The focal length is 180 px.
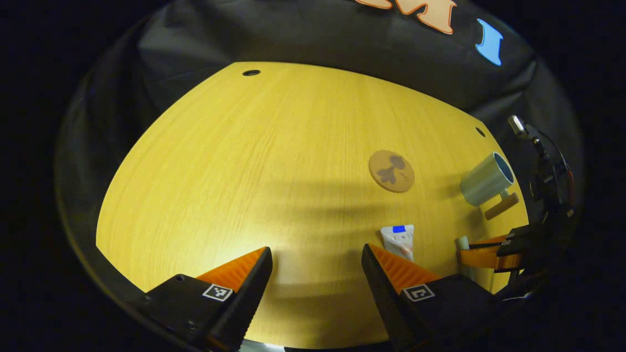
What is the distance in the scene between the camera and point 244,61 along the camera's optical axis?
480mm

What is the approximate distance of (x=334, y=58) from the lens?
458mm

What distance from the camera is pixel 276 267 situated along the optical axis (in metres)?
0.17

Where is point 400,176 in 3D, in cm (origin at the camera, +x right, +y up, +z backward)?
(14.4, 0.0, -26.7)

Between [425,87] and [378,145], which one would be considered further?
[425,87]

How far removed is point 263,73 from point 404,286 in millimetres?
594

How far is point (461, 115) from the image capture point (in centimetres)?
47.9

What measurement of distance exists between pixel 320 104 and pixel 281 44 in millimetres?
339

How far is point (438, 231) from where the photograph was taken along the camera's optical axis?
0.21m

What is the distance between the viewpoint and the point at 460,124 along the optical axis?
42.7 centimetres

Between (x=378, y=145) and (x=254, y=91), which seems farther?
(x=254, y=91)

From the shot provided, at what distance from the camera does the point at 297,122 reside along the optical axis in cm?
32.0

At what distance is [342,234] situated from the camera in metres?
0.21

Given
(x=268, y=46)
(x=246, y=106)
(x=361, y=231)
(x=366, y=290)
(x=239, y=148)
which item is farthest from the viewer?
(x=268, y=46)

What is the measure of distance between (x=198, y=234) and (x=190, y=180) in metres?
0.10

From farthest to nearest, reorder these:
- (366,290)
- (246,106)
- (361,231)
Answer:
1. (246,106)
2. (361,231)
3. (366,290)

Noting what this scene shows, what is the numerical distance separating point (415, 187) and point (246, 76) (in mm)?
543

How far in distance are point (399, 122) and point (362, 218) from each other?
11.24 inches

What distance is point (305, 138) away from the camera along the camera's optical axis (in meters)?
0.30

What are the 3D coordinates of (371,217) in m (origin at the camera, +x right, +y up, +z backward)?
(0.079, -0.063, -0.224)

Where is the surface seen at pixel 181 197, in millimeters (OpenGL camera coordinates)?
(-197, -36, -212)

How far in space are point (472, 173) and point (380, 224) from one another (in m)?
0.22

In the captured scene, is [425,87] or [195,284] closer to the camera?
[195,284]
